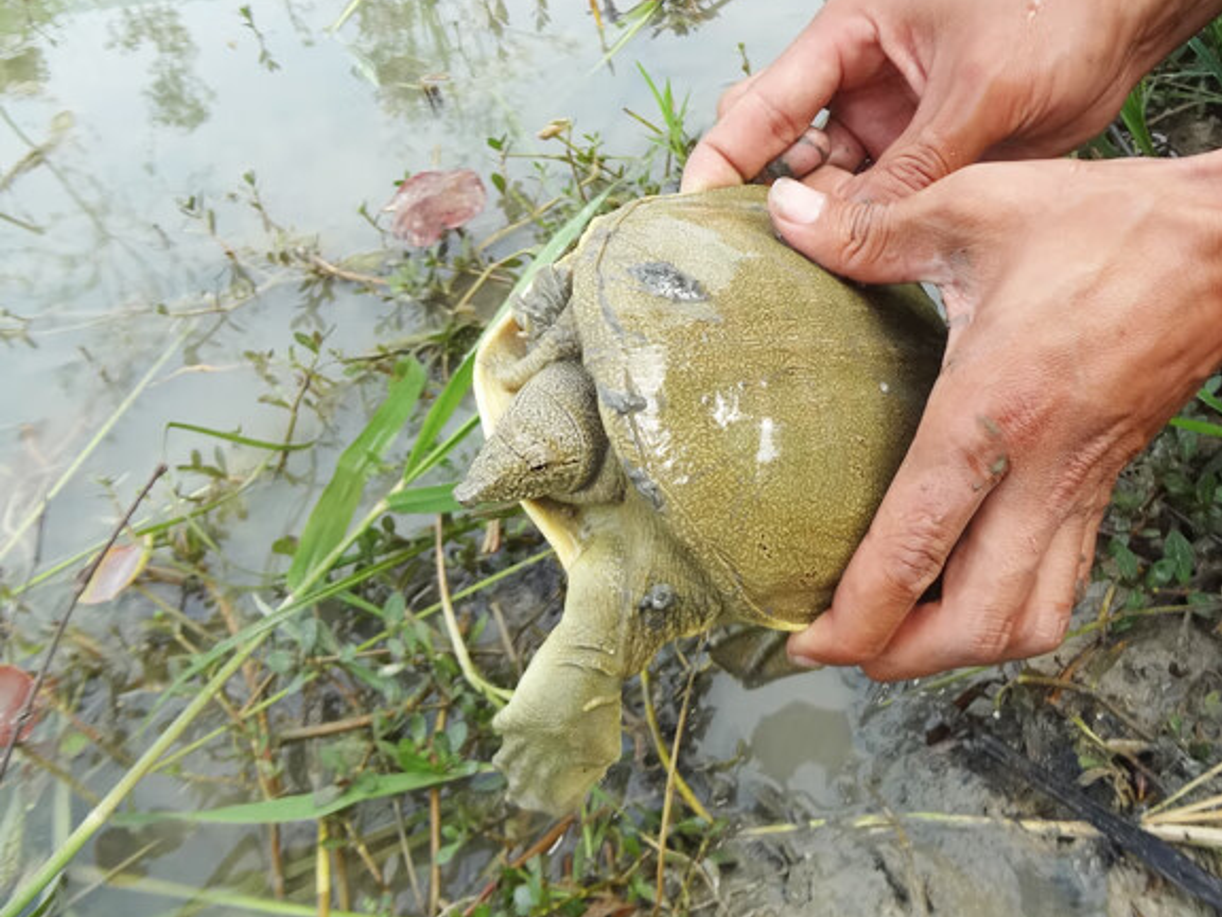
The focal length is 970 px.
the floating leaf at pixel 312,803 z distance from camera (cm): 31.9
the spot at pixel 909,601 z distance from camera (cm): 29.3
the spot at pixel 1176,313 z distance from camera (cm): 26.5
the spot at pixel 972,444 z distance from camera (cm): 27.3
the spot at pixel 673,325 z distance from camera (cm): 30.1
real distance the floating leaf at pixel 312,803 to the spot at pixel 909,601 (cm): 20.5
